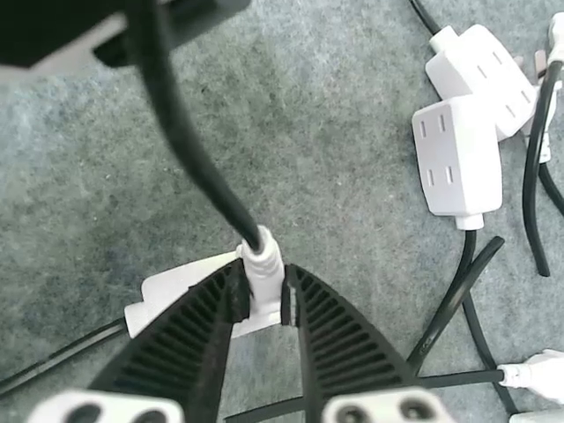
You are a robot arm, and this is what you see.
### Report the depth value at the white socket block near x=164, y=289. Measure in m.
0.14 m

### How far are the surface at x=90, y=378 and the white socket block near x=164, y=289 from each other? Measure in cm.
5 cm

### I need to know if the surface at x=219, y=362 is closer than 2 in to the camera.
No

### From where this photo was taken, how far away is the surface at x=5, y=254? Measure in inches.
5 in

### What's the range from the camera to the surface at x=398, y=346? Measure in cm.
18 cm

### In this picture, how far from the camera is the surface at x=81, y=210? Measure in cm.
15 cm

